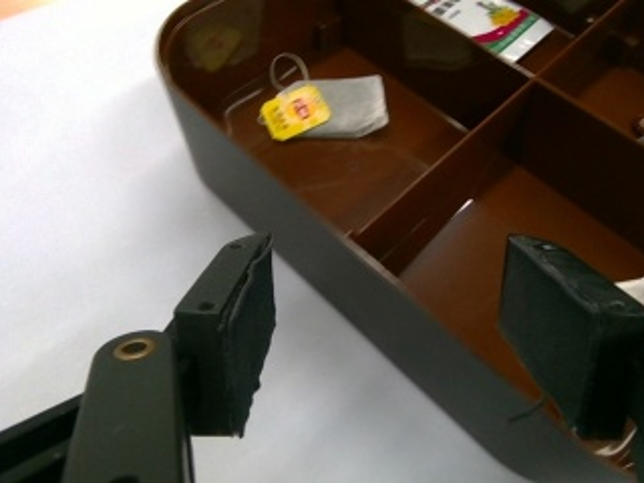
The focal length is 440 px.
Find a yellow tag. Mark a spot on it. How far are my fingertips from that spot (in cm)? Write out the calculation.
Where the fingertips would meet: pixel (387, 270), depth ≈ 11.4 cm
Yellow tag: pixel (294, 111), depth ≈ 22.8 cm
Ahead = object depth − fingertip depth = 22.8 − 11.4 = 11.4 cm
Right of the fingertips ≈ -3.9 cm
Down from the fingertips ≈ -7.5 cm
Straight-line distance = √(ahead² + right² + down²) = √(11.4² + (-3.9)² + (-7.5)²) = 14.2 cm
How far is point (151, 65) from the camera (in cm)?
25.1
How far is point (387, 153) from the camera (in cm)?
22.7
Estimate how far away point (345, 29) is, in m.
0.255
